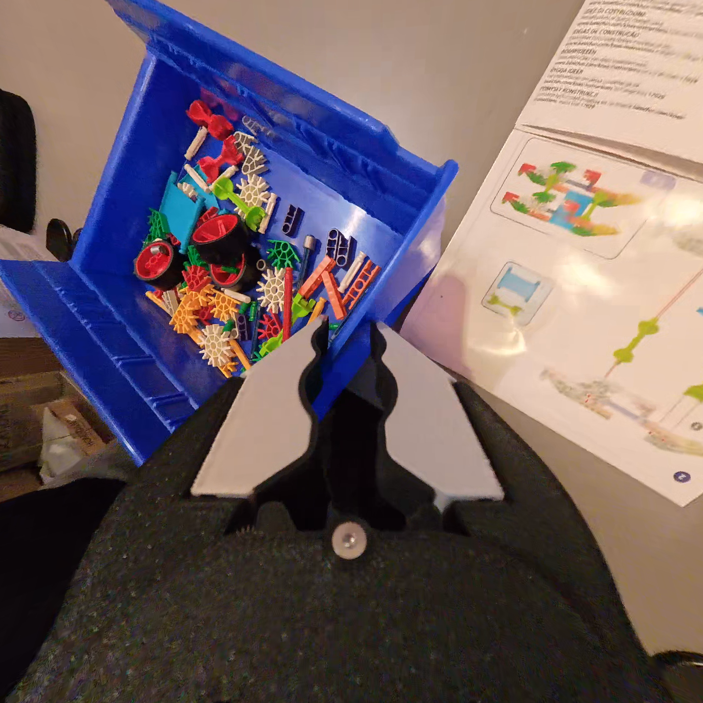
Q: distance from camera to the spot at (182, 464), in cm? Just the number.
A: 6.8
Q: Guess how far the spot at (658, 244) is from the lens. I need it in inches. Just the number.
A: 5.9
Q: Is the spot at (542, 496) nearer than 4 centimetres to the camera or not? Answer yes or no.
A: no
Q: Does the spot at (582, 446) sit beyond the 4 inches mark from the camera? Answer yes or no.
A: yes
